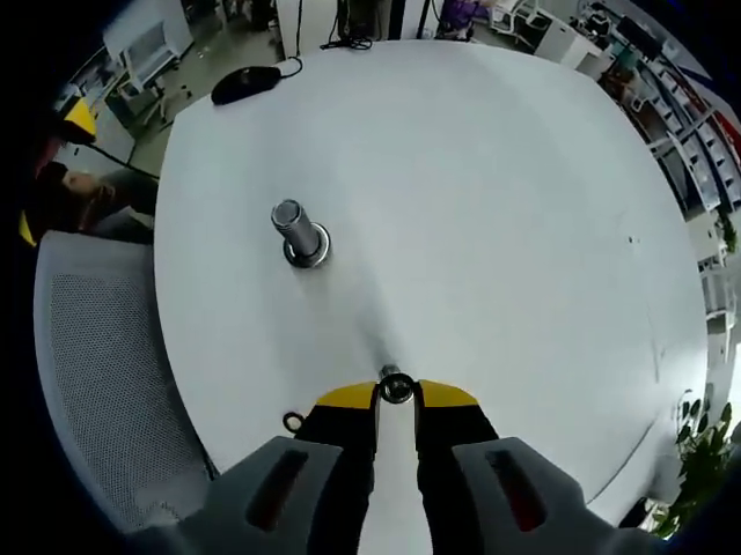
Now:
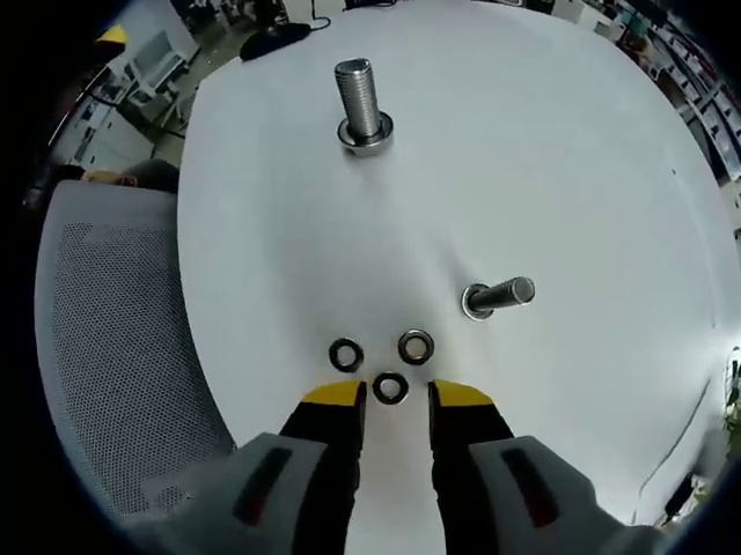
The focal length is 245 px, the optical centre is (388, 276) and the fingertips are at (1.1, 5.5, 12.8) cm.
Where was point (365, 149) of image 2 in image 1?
[307, 263]
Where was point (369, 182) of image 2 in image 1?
[312, 286]
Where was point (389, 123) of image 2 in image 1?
[327, 241]
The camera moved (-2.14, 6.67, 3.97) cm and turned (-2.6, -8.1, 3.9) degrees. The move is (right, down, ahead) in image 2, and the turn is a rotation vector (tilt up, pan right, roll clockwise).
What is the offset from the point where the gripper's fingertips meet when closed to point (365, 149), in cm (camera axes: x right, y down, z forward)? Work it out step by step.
Match in image 1: (307, 263)
Lens distortion: too large to triangulate
Depth by eye ≈ 13.9 cm
Right of the camera ≈ -1.4 cm
Down from the camera ≈ -8.0 cm
Offset = (right, down, depth) - fingertips = (-1.4, -8.0, 13.9) - (1.1, 5.5, 12.8) = (-2.5, -13.5, 1.1) cm
If I closed now, would that point be between the fingertips? no
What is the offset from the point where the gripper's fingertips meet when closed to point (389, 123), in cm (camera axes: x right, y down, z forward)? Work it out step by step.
Match in image 1: (327, 241)
Lens distortion: too large to triangulate
Depth by eye ≈ 13.5 cm
Right of the camera ≈ 0.1 cm
Down from the camera ≈ -9.8 cm
Offset = (right, down, depth) - fingertips = (0.1, -9.8, 13.5) - (1.1, 5.5, 12.8) = (-1.0, -15.3, 0.7) cm
If I closed now, would that point be between the fingertips? no
